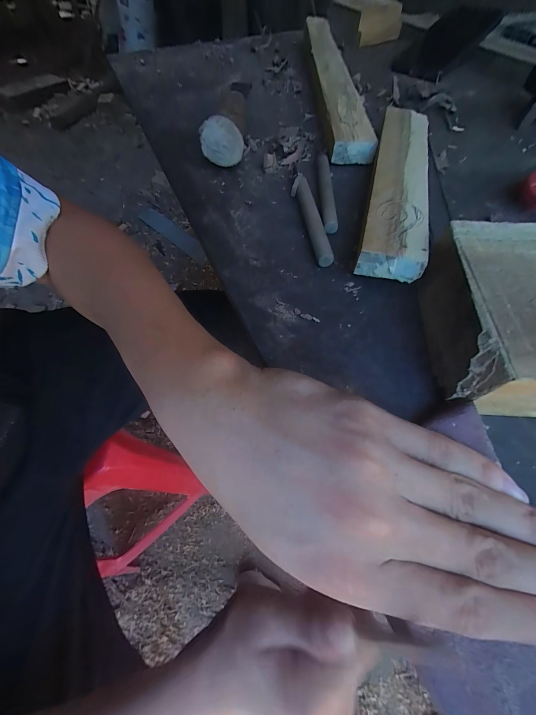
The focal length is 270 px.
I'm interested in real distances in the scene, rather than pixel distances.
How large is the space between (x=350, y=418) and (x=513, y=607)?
3.37 inches

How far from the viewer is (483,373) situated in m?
0.123

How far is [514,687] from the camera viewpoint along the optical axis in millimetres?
97

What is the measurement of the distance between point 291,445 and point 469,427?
8.9 centimetres

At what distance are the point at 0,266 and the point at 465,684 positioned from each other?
339 mm

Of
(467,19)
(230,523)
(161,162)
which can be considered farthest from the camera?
(230,523)

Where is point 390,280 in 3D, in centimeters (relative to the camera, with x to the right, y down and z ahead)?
(8.3, -5.2, 18.3)

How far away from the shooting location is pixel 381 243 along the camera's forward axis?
0.562ft

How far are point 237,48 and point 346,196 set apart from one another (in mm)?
480

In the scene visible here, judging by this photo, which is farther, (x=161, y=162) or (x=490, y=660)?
(x=161, y=162)

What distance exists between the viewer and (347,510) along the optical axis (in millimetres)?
98

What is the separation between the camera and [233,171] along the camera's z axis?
0.257m

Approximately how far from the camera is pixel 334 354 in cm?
16.4

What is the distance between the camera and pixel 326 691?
139 millimetres

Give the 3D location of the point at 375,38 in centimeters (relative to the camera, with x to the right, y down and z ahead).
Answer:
(20.0, -59.3, 50.5)

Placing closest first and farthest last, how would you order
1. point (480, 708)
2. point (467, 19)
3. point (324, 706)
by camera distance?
1. point (480, 708)
2. point (324, 706)
3. point (467, 19)

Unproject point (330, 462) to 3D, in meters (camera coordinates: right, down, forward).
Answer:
(0.024, 0.040, 0.104)

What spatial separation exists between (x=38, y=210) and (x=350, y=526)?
0.292 metres

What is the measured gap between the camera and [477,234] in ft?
0.504

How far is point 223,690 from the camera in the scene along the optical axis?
0.568 ft

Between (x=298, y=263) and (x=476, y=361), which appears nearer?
(x=476, y=361)

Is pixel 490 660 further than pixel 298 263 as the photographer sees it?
No

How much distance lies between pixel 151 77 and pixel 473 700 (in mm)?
652
